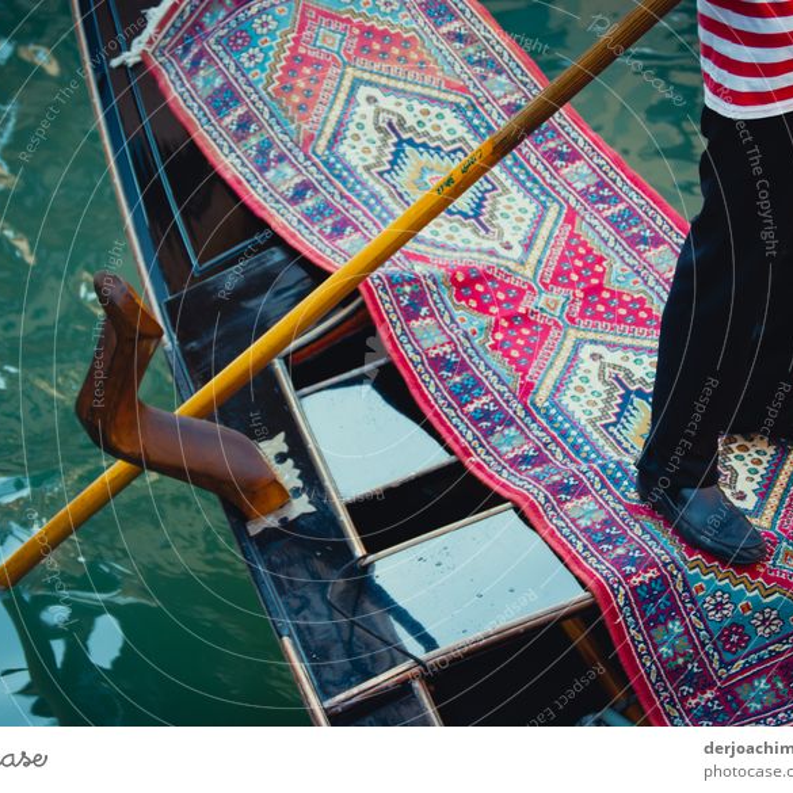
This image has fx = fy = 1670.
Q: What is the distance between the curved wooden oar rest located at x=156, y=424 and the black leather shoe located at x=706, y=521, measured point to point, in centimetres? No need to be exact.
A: Roughly 103 cm in a straight line.
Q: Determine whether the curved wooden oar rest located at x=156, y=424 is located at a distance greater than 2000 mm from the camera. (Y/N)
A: Y.
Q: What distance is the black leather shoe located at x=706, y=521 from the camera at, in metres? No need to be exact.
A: 3.09 m.
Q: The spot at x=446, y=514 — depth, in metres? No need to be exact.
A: The spot at x=446, y=514 sits about 3.21 m away.
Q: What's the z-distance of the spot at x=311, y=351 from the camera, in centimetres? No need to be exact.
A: 343 cm.
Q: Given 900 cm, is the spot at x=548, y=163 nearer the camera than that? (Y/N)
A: Y.
